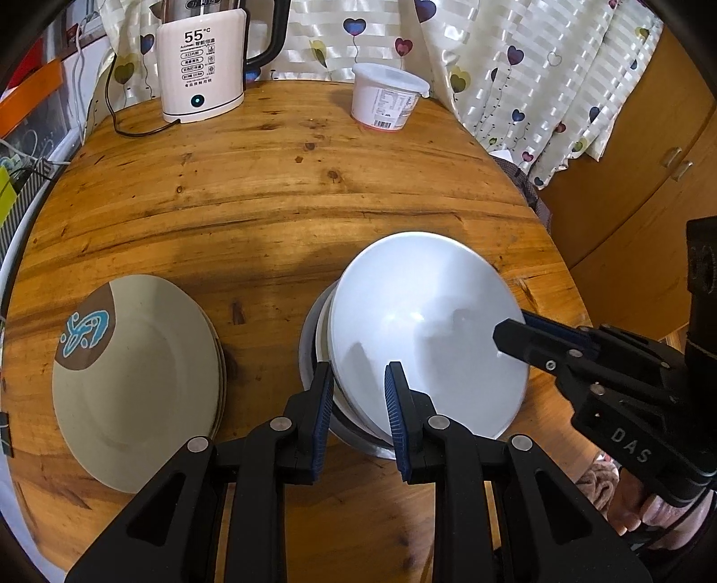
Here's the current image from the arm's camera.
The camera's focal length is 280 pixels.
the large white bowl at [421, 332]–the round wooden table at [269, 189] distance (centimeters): 20.9
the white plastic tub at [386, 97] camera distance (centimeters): 30.6
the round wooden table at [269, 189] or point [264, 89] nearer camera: round wooden table at [269, 189]
